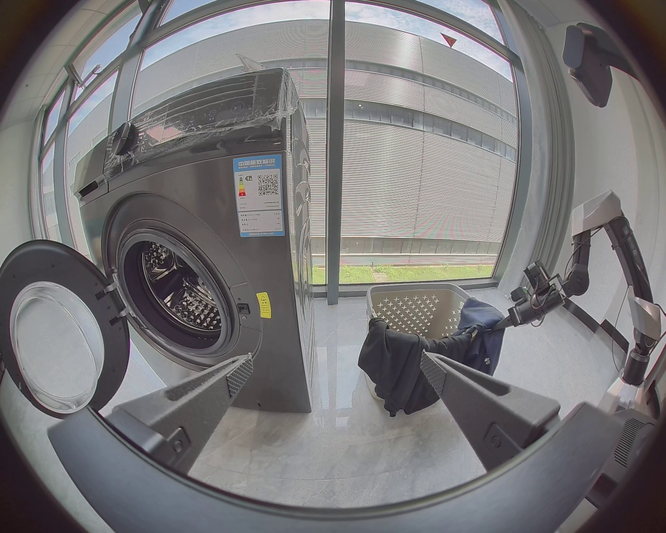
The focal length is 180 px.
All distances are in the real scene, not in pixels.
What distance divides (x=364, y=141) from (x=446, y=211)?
70.1 centimetres

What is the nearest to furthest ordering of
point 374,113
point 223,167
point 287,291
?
point 223,167 < point 287,291 < point 374,113

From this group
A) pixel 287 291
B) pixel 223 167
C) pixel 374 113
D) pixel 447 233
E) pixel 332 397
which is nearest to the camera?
pixel 223 167

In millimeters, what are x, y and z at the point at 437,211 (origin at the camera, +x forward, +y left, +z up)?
(1049, -692, 359)

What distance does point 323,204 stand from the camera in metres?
0.917

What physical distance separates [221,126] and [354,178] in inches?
34.32

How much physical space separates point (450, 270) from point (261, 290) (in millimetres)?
1446

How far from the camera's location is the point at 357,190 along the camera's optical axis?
3.189ft

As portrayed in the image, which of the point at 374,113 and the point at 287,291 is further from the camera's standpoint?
the point at 374,113

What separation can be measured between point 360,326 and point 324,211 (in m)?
0.637

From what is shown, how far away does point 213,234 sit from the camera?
0.244m

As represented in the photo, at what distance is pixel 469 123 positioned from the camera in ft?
2.586

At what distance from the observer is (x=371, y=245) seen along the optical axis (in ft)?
3.708

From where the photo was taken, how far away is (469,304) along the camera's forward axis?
0.493 metres

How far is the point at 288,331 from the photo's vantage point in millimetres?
324

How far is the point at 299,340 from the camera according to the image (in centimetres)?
33.7

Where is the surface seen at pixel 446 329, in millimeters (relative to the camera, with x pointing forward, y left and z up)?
(631, -462, -258)

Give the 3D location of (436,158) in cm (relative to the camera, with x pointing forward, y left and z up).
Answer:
(90.1, -63.3, 65.7)

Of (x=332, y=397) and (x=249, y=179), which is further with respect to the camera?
(x=332, y=397)

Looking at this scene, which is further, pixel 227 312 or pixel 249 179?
pixel 227 312

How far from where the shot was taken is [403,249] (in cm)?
116.0

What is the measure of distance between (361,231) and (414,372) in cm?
84.3

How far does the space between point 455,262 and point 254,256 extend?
1461 mm
